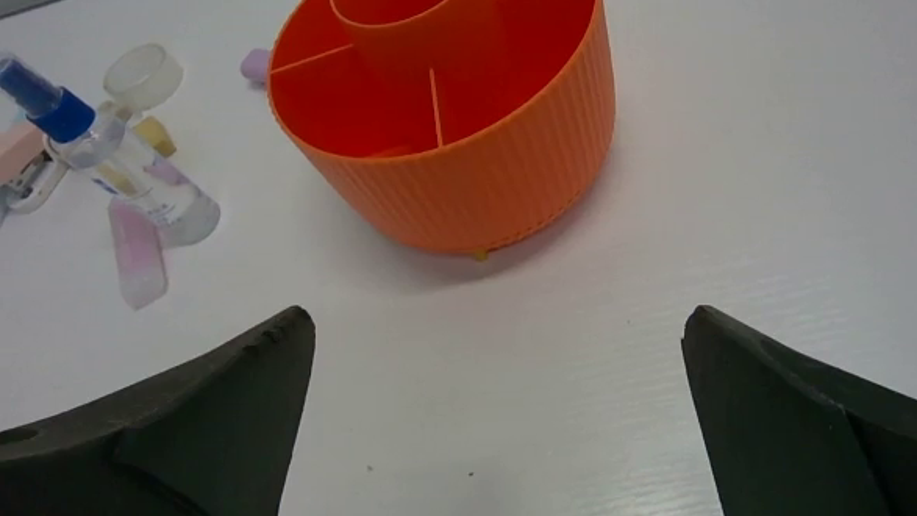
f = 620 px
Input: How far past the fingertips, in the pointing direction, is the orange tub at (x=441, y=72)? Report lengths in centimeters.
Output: 12.3 cm forward.
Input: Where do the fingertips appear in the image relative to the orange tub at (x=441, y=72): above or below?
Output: The fingertips appear below the orange tub at (x=441, y=72) in the image.
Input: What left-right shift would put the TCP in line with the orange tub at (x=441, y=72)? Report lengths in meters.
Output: Around 0.022 m left.
